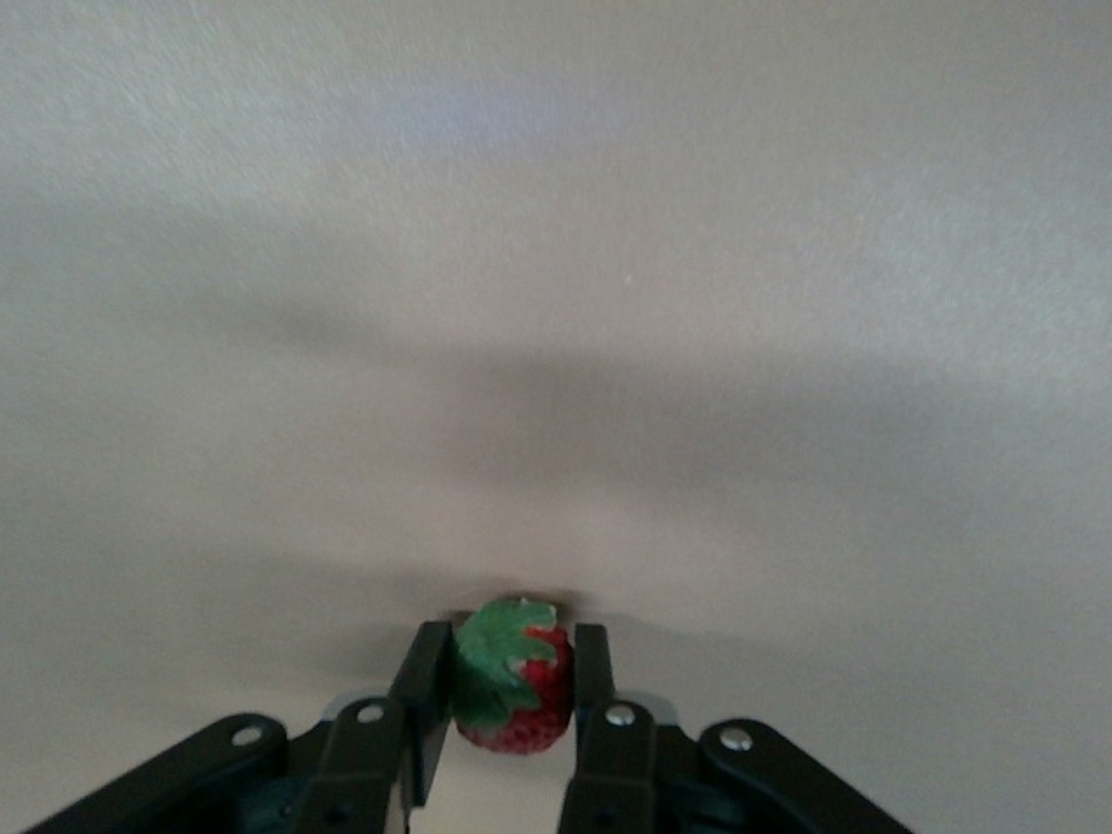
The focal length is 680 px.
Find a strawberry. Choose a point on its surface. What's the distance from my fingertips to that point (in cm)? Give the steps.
Where the fingertips would meet: at (516, 664), depth ≈ 16.4 cm
Strawberry: at (515, 695), depth ≈ 13.9 cm
Forward = object depth - fingertip depth = 13.9 - 16.4 = -2.5 cm
Right of the fingertips ≈ 0.1 cm
Down from the fingertips ≈ -0.3 cm
Distance = √(forward² + right² + down²) = √((-2.5)² + 0.1² + (-0.3)²) = 2.5 cm
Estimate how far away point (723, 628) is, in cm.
16.2
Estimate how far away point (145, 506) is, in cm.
15.1
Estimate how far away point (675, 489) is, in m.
0.154
